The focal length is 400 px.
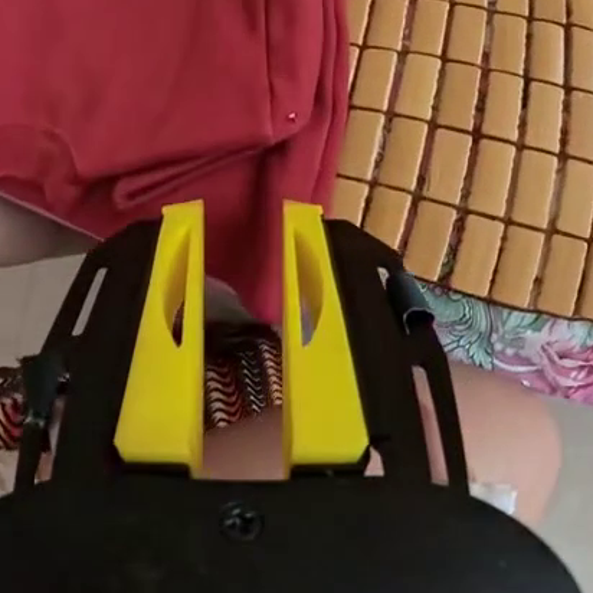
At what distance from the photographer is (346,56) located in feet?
0.711

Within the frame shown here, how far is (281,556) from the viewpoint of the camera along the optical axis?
0.161ft

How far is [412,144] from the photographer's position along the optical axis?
21.5 centimetres

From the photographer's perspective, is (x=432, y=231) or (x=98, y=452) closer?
(x=98, y=452)

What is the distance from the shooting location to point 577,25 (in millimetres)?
178

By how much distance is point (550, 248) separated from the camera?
198 mm

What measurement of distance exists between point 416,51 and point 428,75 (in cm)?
1.8

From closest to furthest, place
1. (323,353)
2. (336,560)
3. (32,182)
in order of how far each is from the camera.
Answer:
(336,560) → (323,353) → (32,182)

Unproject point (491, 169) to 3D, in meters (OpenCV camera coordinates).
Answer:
(0.110, -0.065, 0.204)

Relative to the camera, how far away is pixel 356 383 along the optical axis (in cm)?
7.5

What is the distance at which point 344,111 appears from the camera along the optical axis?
0.721ft

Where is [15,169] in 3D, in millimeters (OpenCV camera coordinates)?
(-256, -106, 296)

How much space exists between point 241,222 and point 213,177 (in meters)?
0.034

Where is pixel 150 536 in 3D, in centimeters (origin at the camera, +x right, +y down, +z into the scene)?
(-1.8, 3.3, 4.9)

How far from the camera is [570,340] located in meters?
0.207

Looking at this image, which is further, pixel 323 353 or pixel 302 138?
pixel 302 138

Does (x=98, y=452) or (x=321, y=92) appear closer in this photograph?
(x=98, y=452)

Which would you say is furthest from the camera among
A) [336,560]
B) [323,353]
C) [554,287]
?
[554,287]

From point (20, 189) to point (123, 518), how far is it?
36.8 cm

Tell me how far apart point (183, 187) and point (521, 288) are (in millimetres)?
208

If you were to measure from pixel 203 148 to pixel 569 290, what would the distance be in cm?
22.7

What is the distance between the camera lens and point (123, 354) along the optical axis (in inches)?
2.92
